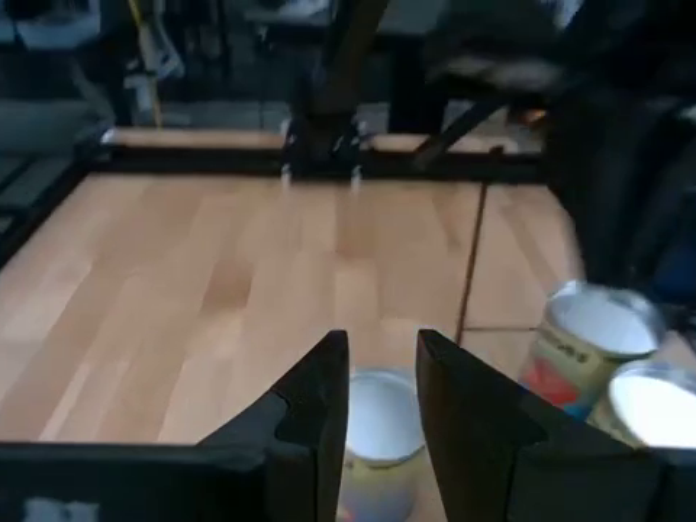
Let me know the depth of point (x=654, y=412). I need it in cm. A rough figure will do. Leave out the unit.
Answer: 24
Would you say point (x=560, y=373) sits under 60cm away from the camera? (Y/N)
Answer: Y
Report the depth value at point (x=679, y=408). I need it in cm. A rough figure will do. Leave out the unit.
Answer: 24
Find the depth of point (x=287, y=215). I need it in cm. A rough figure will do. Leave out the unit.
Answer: 64
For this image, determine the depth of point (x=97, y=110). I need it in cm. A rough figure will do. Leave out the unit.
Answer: 308
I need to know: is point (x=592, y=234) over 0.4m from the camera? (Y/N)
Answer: N
